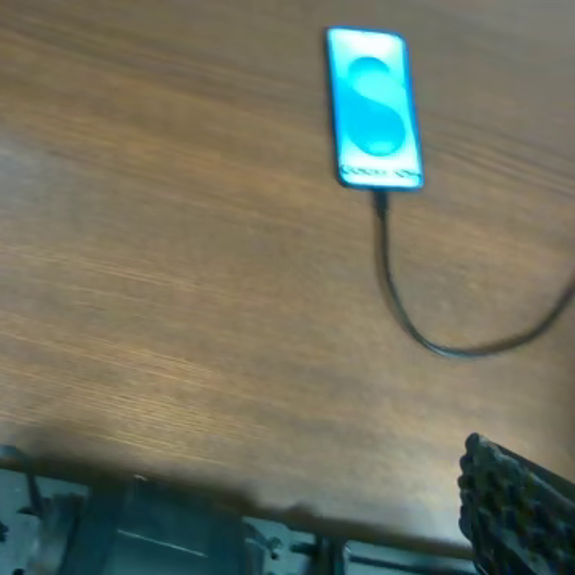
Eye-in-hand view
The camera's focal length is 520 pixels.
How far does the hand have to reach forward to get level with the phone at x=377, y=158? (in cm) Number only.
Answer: 37.5
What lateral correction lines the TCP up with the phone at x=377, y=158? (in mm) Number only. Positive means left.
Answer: -132
